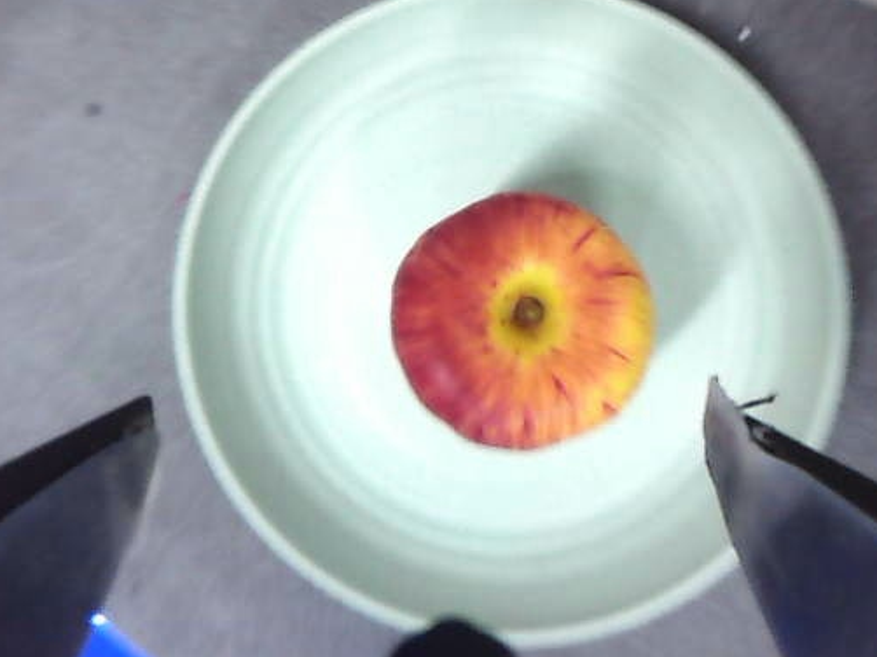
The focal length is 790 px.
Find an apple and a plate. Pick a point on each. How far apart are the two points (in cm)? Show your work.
Apple: at (524, 318), depth: about 19.3 cm
Plate: at (320, 184), depth: about 25.7 cm
Difference across the image: about 7.2 cm
Depth difference = 25.7 - 19.3 = 6.4 cm
Total distance = sqrt(difference across the image^2 + depth difference^2) = sqrt(7.2^2 + 6.4^2) = 9.6 cm
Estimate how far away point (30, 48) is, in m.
0.276
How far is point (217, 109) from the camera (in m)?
0.269
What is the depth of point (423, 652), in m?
0.273
